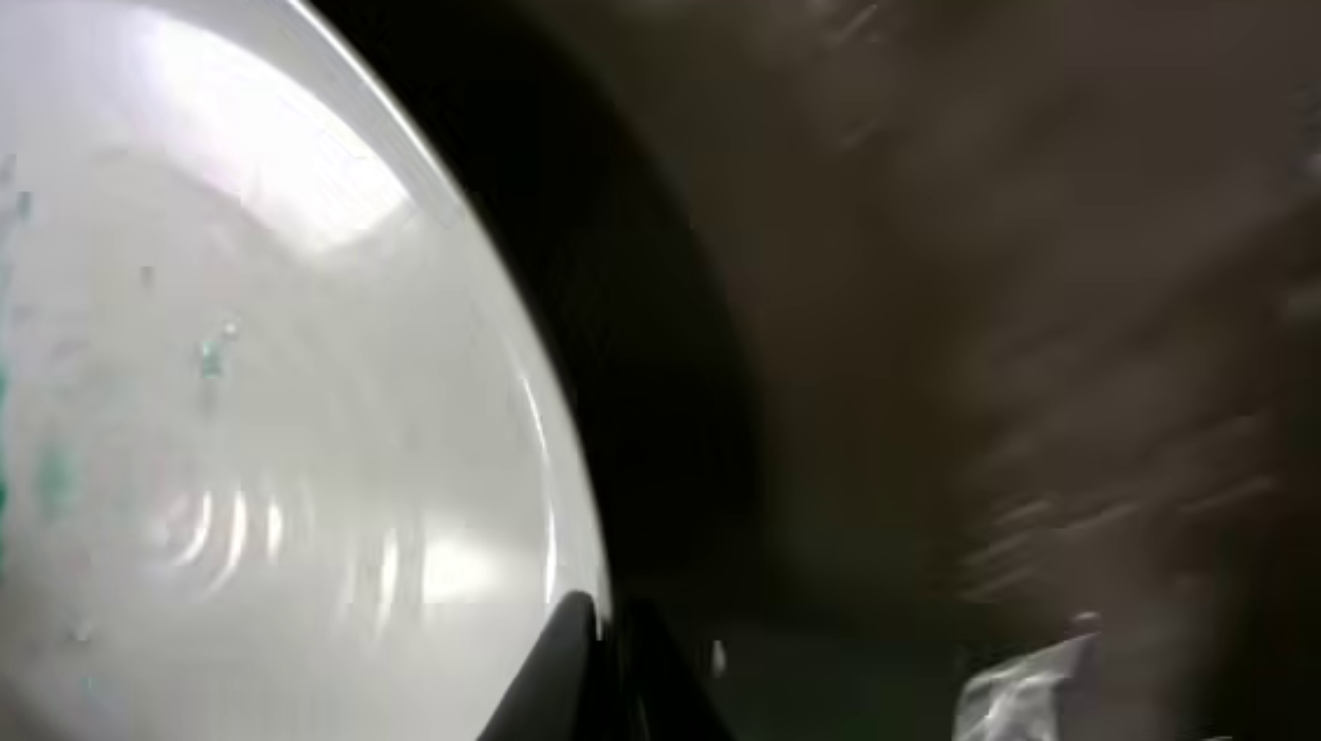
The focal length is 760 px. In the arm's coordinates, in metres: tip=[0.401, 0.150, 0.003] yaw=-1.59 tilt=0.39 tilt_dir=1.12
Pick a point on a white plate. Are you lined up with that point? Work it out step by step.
White plate: pixel (232, 529)
Going straight down, the gripper lands at: (631, 586)
Error right in the image ≈ -0.066 m
Error up in the image ≈ -0.002 m
Image right, in the arm's axes = (cos(yaw), sin(yaw)) = (cos(-1.59), sin(-1.59)) = (-0.019, -1.000)
Image up, in the arm's axes = (-sin(yaw), cos(yaw)) = (1.000, -0.019)
Move = error right · image right + error up · image up = -0.066 · (-0.019, -1.000) + (-0.002) · (1.000, -0.019) = (-0.001, 0.066) m
Goal = tip + move = (0.401, 0.150) + (-0.001, 0.066) = (0.400, 0.216) m
Distance to move = √((-0.001)² + 0.066²) = 0.066 m
Lined up (within 0.02 m)? 0.066 ≥ 0.02, so no
